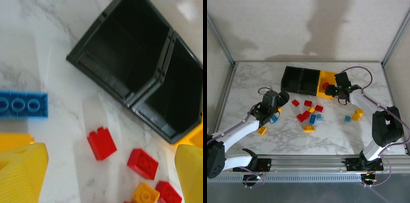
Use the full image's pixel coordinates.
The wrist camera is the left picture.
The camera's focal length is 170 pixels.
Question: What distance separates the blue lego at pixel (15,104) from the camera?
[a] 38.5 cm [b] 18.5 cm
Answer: [b]

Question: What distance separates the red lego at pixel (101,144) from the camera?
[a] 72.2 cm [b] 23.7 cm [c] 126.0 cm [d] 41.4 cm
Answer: [b]

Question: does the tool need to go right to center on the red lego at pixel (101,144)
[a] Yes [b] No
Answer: [b]

